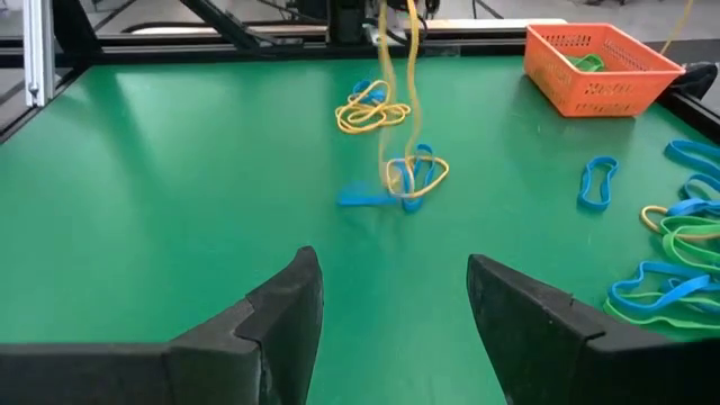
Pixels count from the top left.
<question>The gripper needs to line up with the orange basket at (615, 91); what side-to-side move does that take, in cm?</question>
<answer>25.0 to the right</answer>
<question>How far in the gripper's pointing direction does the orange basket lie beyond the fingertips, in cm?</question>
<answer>29.7</answer>
